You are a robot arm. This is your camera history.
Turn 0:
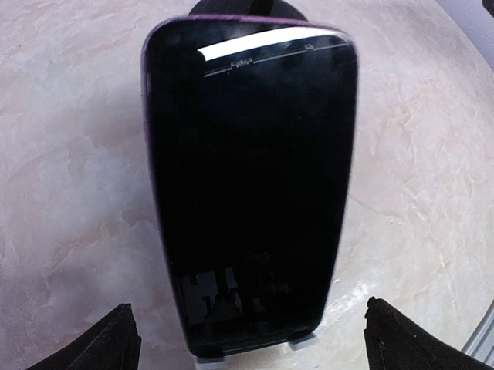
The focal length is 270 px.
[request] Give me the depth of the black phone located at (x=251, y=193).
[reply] ~92mm
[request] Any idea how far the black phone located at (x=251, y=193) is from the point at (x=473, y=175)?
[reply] ~274mm
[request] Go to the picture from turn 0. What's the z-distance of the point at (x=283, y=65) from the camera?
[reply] ~77mm
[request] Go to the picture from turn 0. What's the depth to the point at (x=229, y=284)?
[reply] ~102mm
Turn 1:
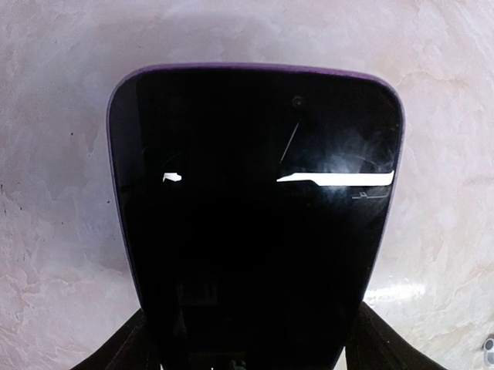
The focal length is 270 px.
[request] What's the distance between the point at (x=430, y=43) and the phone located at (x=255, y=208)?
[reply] ~152mm
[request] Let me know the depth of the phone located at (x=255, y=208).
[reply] ~65mm
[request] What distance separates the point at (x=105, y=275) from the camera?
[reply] ~129mm
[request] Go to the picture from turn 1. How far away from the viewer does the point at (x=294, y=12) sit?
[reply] ~120mm
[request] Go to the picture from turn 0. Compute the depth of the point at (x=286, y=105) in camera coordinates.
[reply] ~83mm
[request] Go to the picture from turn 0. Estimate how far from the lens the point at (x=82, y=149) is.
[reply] ~152mm
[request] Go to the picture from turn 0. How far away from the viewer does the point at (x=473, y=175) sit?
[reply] ~222mm
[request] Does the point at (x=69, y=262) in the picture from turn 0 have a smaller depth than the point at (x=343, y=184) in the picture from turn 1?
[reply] no
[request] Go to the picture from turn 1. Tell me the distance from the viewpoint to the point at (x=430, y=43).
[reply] ~122mm
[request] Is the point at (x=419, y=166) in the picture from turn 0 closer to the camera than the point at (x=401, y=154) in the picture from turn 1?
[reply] no
